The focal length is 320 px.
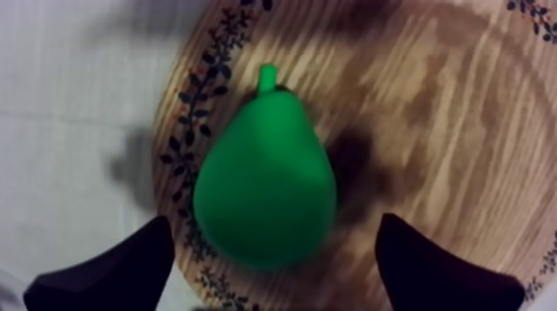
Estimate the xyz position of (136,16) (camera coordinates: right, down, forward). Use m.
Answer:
(-0.086, -0.080, 0.156)

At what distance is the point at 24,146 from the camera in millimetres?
178

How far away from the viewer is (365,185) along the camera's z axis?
0.579ft

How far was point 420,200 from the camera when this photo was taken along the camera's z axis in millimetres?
177

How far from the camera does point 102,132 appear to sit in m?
0.174

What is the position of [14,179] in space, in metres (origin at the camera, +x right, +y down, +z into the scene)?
(-0.214, 0.017, 0.185)

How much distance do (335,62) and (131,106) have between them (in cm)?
11.7

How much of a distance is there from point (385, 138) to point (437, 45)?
0.196ft

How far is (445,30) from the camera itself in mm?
151

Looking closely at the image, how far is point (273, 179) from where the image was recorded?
12.3 centimetres

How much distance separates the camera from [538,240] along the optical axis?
0.178 meters

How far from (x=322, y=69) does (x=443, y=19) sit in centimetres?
7.4

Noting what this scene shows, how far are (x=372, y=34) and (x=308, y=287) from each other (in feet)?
0.507

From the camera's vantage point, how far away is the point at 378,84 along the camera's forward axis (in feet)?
0.530

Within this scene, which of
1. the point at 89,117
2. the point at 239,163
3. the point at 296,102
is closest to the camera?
the point at 239,163

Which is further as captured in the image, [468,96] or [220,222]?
[468,96]

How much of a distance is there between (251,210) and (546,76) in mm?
193

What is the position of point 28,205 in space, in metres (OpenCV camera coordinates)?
(-0.203, 0.038, 0.191)

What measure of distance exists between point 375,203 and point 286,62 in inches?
3.64

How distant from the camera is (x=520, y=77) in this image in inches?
6.07

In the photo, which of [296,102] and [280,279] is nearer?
[296,102]

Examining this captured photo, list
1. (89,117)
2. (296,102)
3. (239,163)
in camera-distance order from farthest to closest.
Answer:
(89,117)
(296,102)
(239,163)

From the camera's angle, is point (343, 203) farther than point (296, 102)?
Yes
